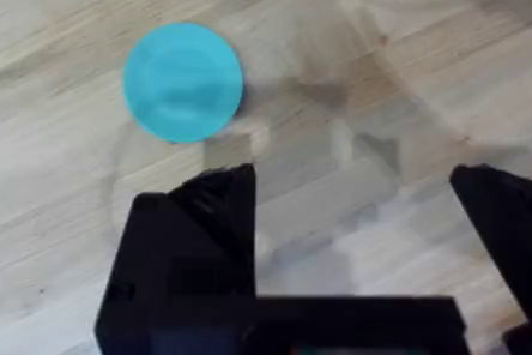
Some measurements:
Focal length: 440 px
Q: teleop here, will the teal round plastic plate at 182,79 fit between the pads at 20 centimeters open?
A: Yes
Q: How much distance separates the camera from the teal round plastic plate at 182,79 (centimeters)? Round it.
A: Approx. 42 centimeters
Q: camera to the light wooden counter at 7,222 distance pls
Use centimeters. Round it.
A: Approx. 42 centimeters
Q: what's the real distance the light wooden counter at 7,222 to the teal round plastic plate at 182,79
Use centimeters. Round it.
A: Approx. 22 centimeters
